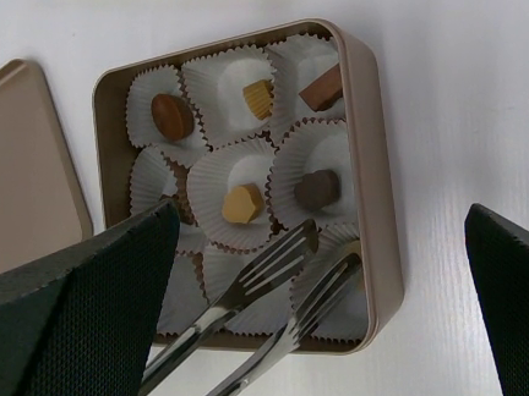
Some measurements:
Taken left-right from the claw, the lid is located 12 inches to the left.
Measured at the fingertips, my distance to the tan box located at (x=358, y=61) is 6 inches.
In the pointing direction, the distance still to close between the jaws and the lid is 7 inches.
Along where the gripper points, the separation between its tips and the chocolate located at (x=317, y=190) is 4 inches.
